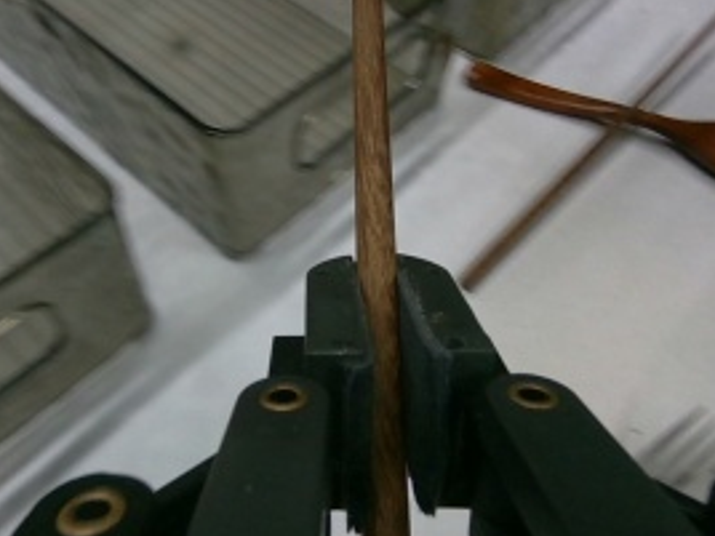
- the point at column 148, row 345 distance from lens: 22.2 cm
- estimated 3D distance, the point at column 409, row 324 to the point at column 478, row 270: 17.4 cm
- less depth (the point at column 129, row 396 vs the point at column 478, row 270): the point at column 129, row 396
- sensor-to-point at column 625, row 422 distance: 22.6 cm
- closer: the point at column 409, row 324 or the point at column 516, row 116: the point at column 409, row 324
